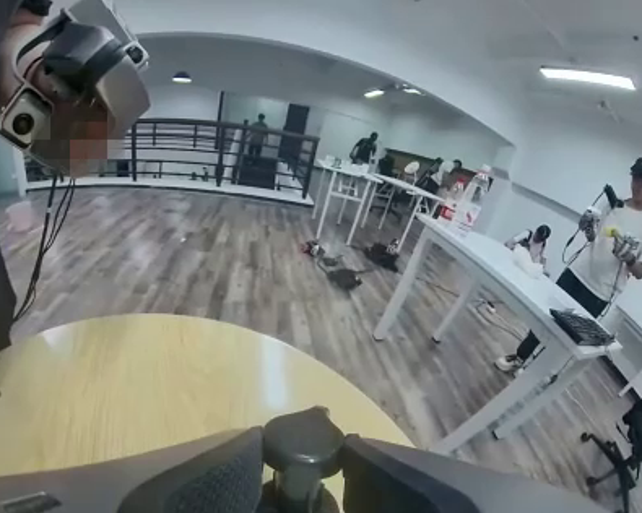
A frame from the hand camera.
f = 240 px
- The surface at [451, 116] is how far from the camera? Answer in meters.
- 6.3 m.
- What is the depth value of the surface at [373, 99]? Answer in meters.
- 7.1 m.
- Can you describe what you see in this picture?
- A round light-wood table is in front of me in a large white room with a grey wood-look floor, where several people are around white tables and a dark railing stands in the back.
- Would the surface at [197, 231] be farther from the viewpoint than the surface at [174, 297]? Yes or no?
- Yes.
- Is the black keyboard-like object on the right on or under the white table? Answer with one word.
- On
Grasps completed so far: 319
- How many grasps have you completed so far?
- 319 grasps
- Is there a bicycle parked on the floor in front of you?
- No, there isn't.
- depth of the surface at [273, 216]
Answer in meters.
- 3.5 m.
